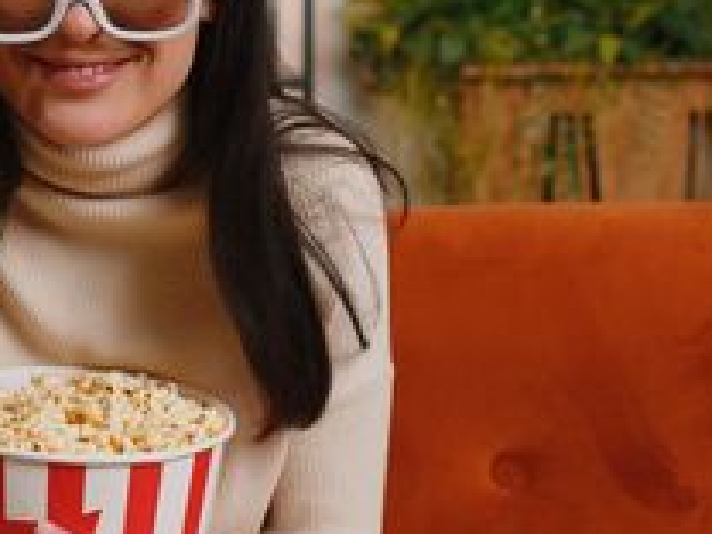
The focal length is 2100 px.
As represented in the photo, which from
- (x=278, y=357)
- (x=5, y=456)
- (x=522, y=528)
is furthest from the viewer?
(x=522, y=528)

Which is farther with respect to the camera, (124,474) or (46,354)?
(46,354)

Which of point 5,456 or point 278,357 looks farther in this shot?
point 278,357

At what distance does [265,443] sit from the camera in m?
1.51

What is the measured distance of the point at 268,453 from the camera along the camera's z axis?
4.95 ft

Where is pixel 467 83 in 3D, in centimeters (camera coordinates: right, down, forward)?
(20, -33, 376)

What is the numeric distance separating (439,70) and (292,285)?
2.35m

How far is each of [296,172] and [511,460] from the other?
521 millimetres

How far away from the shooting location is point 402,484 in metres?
1.95

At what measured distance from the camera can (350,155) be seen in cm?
159

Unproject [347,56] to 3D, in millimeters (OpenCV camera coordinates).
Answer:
(-17, -410, 4104)

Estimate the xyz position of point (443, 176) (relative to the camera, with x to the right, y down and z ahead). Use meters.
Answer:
(0.16, -0.16, 3.80)

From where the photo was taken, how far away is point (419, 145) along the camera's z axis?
3821 mm

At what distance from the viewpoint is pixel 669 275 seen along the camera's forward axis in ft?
6.57

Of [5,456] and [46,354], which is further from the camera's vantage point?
[46,354]

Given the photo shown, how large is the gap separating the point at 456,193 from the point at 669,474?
1825mm

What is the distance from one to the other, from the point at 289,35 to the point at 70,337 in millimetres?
2635

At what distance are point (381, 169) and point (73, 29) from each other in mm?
316

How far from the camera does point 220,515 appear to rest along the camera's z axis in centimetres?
152

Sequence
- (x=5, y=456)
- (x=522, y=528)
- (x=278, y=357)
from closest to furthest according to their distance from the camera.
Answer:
(x=5, y=456), (x=278, y=357), (x=522, y=528)

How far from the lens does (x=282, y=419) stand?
58.4 inches

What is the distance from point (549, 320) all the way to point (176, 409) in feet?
2.48

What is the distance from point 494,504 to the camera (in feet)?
6.45
